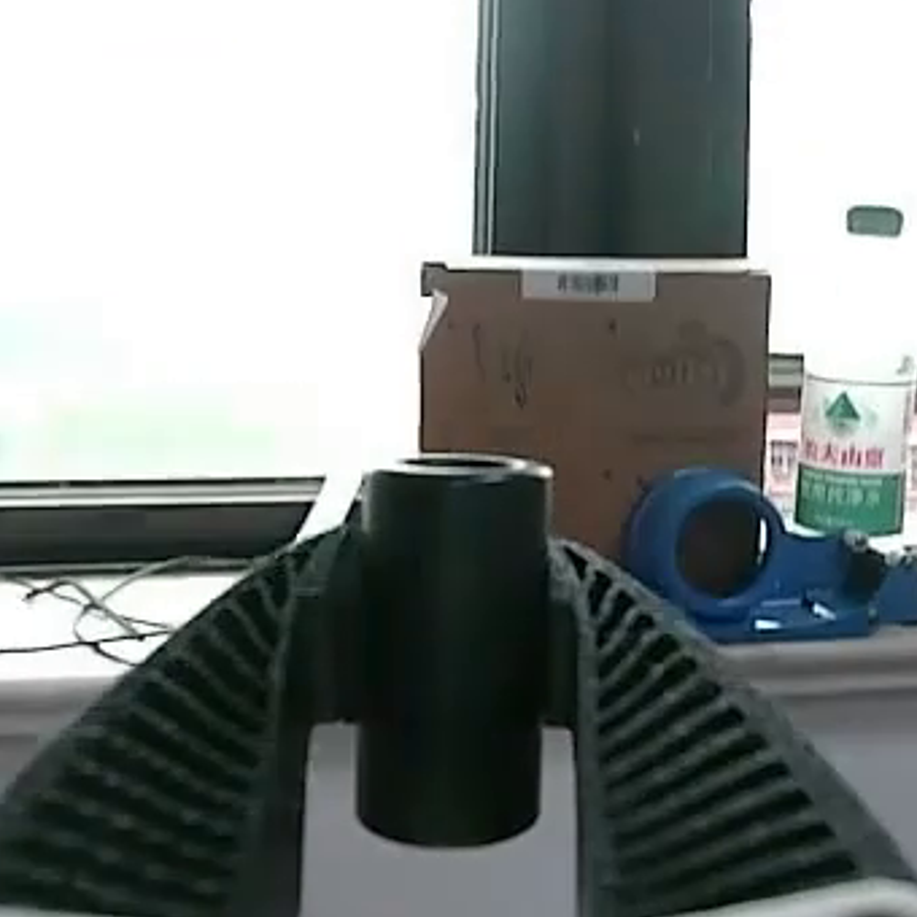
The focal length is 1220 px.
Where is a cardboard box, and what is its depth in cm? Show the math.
Location: (613, 370)
Edges: (421, 406), (763, 411)
Size in the image = sqrt((763 - 421)^2 + (411 - 406)^2) = 342 px
Actual size ≈ 18.3 cm
Distance = focal length * actual size / size in the image = 1220 * 18.3 / 342 = 65.3 cm
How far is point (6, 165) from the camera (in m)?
0.832
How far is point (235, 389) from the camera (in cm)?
85.6
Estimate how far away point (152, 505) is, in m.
0.759
